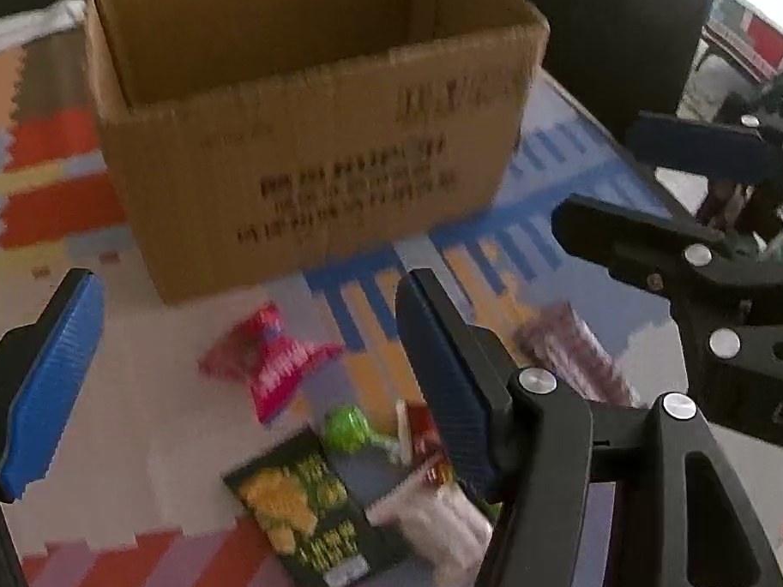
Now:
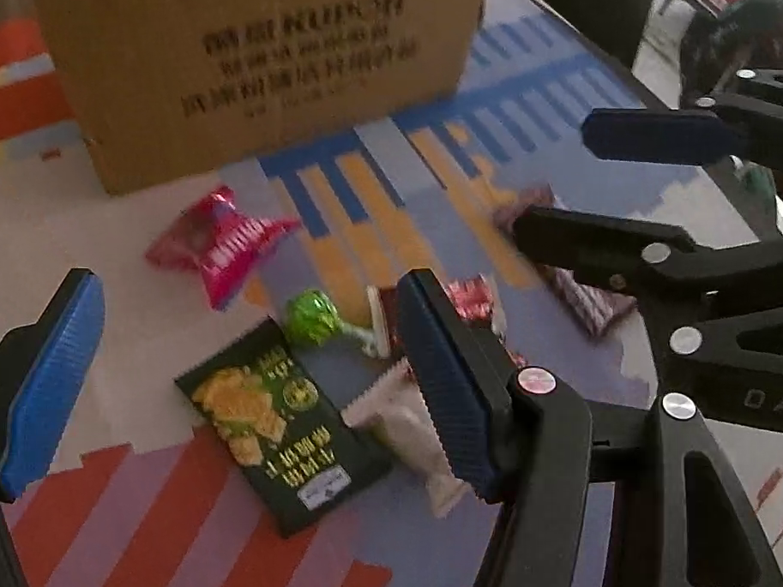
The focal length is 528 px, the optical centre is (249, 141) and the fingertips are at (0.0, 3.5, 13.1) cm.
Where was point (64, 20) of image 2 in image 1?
[133, 170]
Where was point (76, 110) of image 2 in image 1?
[132, 220]
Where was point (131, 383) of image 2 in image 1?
[182, 476]
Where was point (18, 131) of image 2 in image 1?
[76, 229]
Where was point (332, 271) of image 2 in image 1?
[366, 386]
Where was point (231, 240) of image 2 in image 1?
[279, 364]
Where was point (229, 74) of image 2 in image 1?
[281, 211]
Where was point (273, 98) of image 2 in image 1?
[320, 227]
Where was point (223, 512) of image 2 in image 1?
out of view
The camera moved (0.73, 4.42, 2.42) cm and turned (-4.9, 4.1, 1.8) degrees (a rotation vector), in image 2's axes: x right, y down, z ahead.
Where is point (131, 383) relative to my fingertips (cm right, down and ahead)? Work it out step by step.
Match in image 1: (182, 476)
Lens distortion: too large to triangulate
Depth ~ 21.8 cm
Right of the camera ~ -5.4 cm
Down from the camera ~ 11.0 cm
From the fingertips = (right, down, depth) - fingertips = (-5.4, 11.0, 21.8) - (0.0, 3.5, 13.1) = (-5.4, 7.5, 8.7) cm
Between the fingers? no
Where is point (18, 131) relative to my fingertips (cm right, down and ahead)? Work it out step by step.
Match in image 1: (76, 229)
Lens distortion: too large to triangulate
Depth ~ 33.4 cm
Right of the camera ~ -15.7 cm
Down from the camera ~ -0.7 cm
From the fingertips = (right, down, depth) - fingertips = (-15.7, -0.7, 33.4) - (0.0, 3.5, 13.1) = (-15.7, -4.2, 20.3) cm
Between the fingers? no
